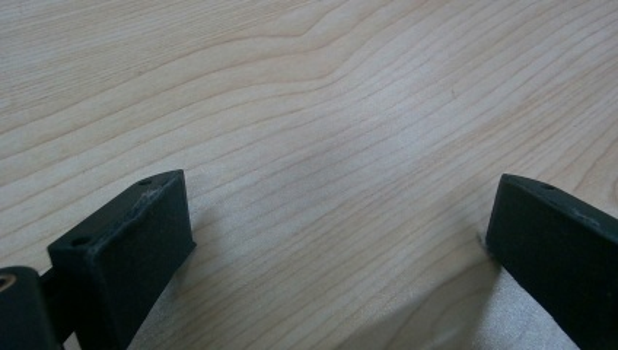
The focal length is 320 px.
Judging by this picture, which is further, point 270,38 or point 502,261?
point 270,38

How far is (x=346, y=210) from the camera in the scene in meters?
0.104

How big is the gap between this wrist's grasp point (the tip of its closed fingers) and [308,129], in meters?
0.027

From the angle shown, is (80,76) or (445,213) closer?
(445,213)

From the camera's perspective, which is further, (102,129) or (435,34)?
(435,34)

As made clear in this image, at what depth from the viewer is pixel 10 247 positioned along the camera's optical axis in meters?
0.099

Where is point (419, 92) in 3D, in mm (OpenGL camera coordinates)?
(43, 33, -125)

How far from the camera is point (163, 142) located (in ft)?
0.377

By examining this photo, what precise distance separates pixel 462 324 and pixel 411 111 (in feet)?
0.243

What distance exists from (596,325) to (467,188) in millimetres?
53

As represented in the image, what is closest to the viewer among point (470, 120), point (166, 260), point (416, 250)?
point (166, 260)

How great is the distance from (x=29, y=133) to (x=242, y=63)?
0.272 feet

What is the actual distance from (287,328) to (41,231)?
0.085m

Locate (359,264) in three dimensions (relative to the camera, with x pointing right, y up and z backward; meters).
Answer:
(0.015, -0.027, -0.097)

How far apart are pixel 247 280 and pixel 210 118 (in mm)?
61

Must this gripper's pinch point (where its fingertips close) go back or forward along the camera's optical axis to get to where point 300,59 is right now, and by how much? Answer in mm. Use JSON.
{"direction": "forward", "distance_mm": 18}

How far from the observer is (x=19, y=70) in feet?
0.419

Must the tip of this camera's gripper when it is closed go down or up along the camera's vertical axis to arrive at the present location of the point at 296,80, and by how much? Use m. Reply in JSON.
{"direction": "up", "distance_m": 0.045}

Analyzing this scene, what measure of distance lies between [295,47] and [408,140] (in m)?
0.062

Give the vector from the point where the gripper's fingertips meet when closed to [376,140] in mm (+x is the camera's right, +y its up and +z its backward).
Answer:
(15, 20, -2)

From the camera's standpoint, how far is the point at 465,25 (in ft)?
0.463

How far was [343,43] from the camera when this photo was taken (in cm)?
13.6

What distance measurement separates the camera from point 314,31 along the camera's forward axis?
13.9cm

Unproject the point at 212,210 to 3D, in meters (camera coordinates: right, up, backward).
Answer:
(-0.032, -0.012, -0.104)

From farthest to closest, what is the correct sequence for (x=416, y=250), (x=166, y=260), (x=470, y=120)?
(x=470, y=120)
(x=416, y=250)
(x=166, y=260)

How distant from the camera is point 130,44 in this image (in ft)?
0.440

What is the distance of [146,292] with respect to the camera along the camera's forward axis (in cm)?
6.8
